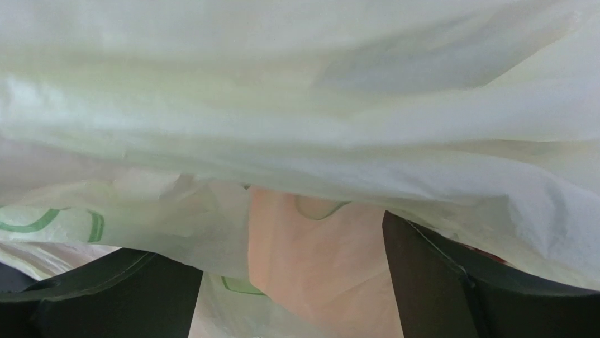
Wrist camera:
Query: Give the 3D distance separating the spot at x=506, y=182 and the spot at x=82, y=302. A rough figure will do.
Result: Approximately 5 in.
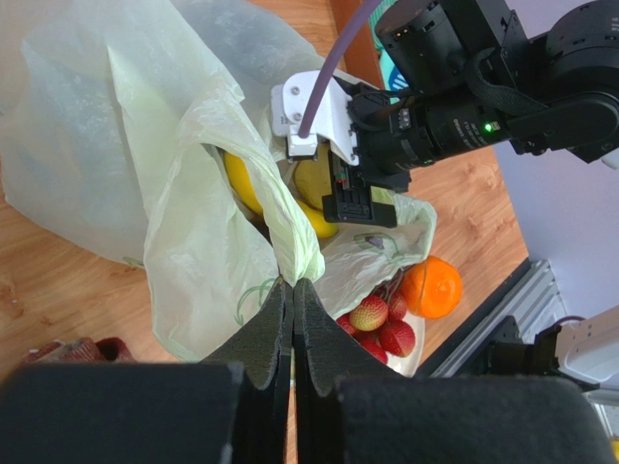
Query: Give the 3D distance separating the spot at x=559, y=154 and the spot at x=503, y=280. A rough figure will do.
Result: Approximately 10 in.
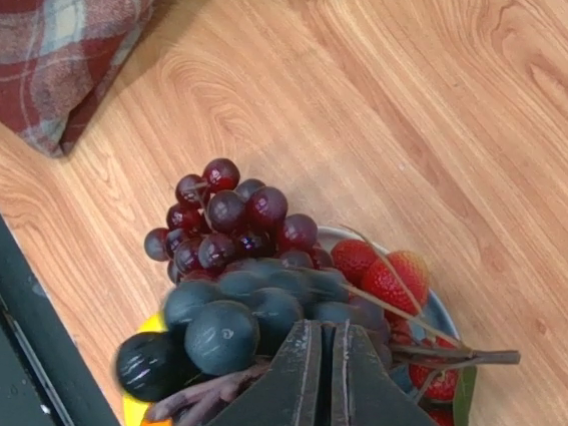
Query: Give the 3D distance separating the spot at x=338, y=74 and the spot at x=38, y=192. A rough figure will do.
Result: Approximately 9 in.
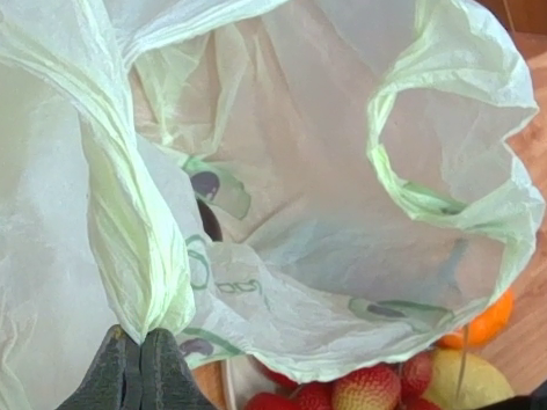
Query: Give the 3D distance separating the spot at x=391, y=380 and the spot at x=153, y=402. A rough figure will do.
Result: Approximately 14 in.
